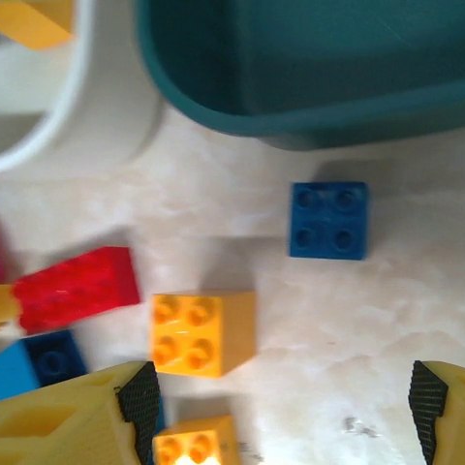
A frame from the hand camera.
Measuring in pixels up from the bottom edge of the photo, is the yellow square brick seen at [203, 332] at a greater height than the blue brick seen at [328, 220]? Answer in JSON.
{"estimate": "no"}
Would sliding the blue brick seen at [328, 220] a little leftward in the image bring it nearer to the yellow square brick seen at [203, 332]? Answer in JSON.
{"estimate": "yes"}
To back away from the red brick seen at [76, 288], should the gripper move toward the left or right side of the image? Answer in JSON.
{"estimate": "right"}
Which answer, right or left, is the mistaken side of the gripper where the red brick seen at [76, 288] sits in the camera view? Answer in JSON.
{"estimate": "right"}
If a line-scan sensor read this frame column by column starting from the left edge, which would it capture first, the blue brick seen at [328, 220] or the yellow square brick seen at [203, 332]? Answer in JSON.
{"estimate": "the yellow square brick"}
